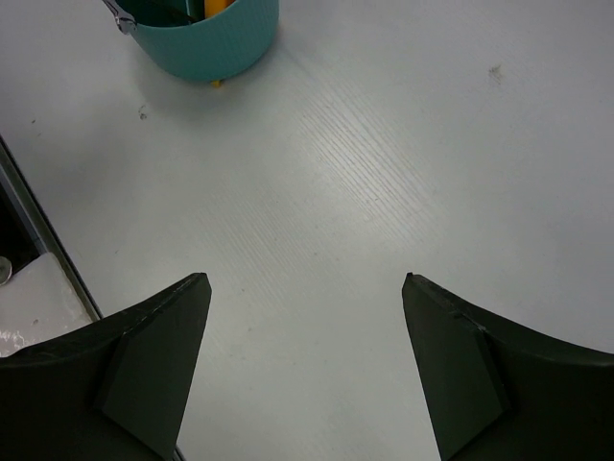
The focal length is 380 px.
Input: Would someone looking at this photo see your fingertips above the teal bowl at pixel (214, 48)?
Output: No
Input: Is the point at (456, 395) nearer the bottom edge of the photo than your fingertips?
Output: Yes
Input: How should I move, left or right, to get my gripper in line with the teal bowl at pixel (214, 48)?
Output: Left
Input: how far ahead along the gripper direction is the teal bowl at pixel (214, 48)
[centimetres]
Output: Approximately 24.1 cm
